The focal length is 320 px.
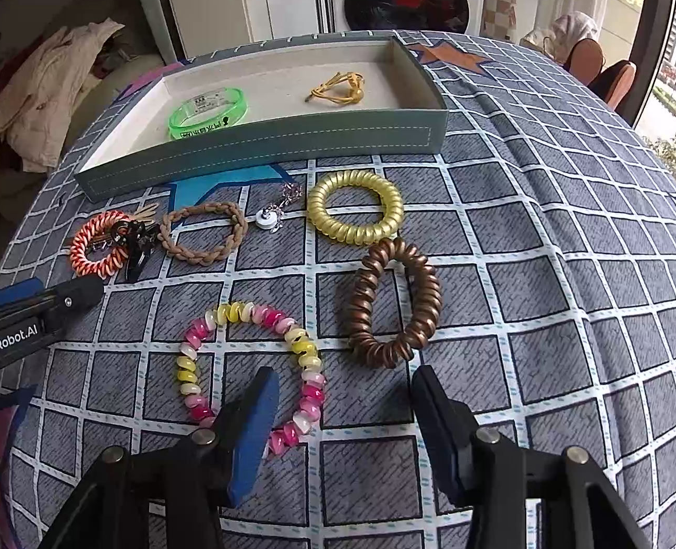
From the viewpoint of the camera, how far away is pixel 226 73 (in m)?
0.32

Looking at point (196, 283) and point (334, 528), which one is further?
point (196, 283)

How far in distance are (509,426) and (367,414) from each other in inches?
2.38

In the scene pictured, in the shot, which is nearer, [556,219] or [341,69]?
[556,219]

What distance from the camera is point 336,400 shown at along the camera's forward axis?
0.12 m

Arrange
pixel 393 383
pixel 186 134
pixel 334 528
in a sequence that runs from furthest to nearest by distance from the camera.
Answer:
pixel 186 134, pixel 393 383, pixel 334 528

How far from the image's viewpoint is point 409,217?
0.17 meters

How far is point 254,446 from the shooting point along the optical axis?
0.08m

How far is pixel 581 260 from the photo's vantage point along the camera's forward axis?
0.15 metres

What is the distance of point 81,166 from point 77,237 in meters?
0.08

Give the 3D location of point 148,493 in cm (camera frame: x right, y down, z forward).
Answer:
(-5.0, 5.6, 5.8)

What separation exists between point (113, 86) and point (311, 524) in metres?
1.14

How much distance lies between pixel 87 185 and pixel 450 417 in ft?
0.97

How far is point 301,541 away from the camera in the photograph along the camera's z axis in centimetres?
8.8

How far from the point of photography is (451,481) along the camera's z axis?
0.06m

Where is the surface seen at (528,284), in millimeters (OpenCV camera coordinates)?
(96, 4, 142)

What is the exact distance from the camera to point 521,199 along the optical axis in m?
0.17
